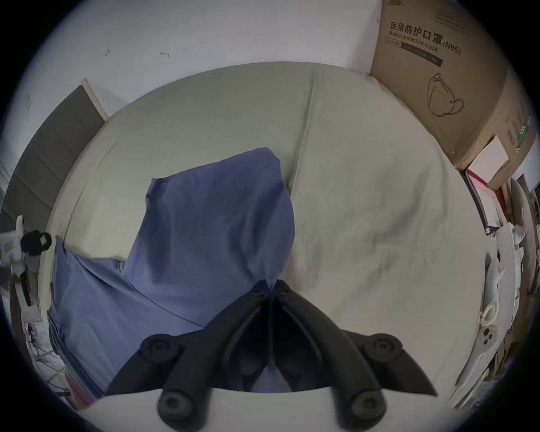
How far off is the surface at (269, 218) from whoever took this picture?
14.6 centimeters
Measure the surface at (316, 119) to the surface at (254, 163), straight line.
14.6 centimeters
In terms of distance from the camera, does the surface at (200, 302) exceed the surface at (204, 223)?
no
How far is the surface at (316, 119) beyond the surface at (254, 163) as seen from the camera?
5.5 centimeters
